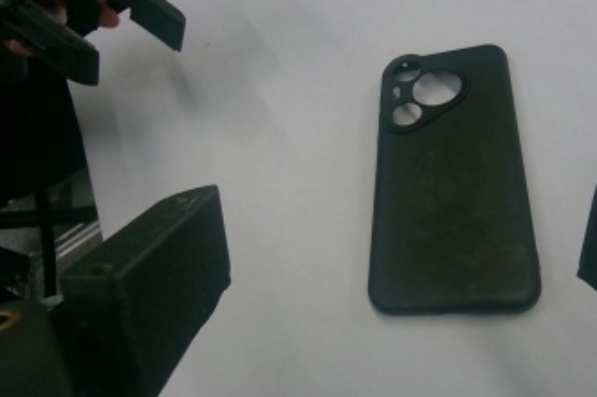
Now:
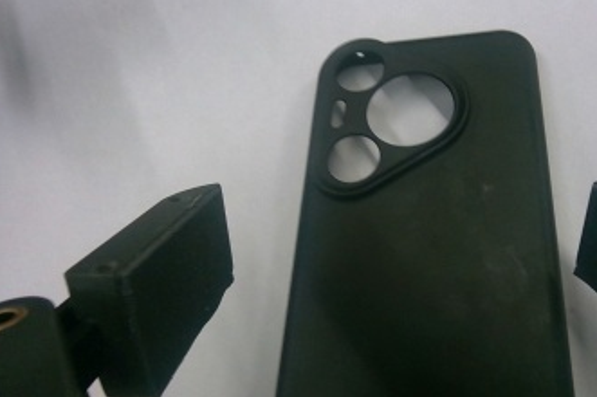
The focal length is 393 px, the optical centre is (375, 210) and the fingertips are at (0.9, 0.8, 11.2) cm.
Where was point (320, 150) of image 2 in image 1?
[387, 111]
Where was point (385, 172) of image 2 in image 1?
[423, 119]
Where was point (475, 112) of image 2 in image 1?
[472, 86]
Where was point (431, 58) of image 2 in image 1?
[447, 61]
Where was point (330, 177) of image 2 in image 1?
[393, 123]
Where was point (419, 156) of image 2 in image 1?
[442, 109]
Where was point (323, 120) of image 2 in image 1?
[387, 97]
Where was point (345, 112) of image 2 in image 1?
[400, 92]
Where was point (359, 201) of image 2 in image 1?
[409, 134]
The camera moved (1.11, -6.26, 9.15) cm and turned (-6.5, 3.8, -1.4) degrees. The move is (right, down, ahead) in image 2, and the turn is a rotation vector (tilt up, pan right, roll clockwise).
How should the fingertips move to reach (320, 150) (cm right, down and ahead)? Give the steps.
Same point in image 1: (387, 111)
Lens distortion: small
With the camera's turn undone = (387, 111) rotated by (6.5, -3.8, 1.4) degrees = (364, 62)
Parallax in y = 62 − 150 = -88 px
Pixels from centre = 62 − 210 = -148 px
Depth = (focal length × move down − pixels from centre × move ahead) ÷ parallax = (393 × (-6.26) − (-148) × 9.15) ÷ (-88) = (-2460.18 − (-1354.2)) ÷ (-88) = -1105.98 ÷ (-88) = 12.6 cm
Right of the camera = (x − centre x) × depth ÷ focal length = (320 − 375) × 12.6 ÷ 393 = -1.8 cm
Down from the camera = (y − centre y) × depth ÷ focal length = (150 − 210) × 12.6 ÷ 393 = -1.9 cm
From the fingertips = (right, down, depth) − fingertips = (-1.8, -1.9, 12.6) − (0.9, 0.8, 11.2) = (-2.7, -2.7, 1.4) cm
Between the fingers? no
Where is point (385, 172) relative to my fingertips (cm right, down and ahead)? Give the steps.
Same point in image 1: (423, 119)
Lens distortion: small
With the camera's turn undone = (423, 119) rotated by (6.5, -3.8, 1.4) degrees = (401, 72)
Parallax in y = 72 − 172 = -100 px
Pixels from centre = 72 − 210 = -138 px
Depth = (focal length × move down − pixels from centre × move ahead) ÷ parallax = (393 × (-6.26) − (-138) × 9.15) ÷ (-100) = (-2460.18 − (-1262.7)) ÷ (-100) = -1197.48 ÷ (-100) = 12.0 cm
Right of the camera = (x − centre x) × depth ÷ focal length = (385 − 375) × 12.0 ÷ 393 = 0.3 cm
Down from the camera = (y − centre y) × depth ÷ focal length = (172 − 210) × 12.0 ÷ 393 = -1.2 cm
From the fingertips = (right, down, depth) − fingertips = (0.3, -1.2, 12.0) − (0.9, 0.8, 11.2) = (-0.6, -2.0, 0.8) cm
Between the fingers? maybe
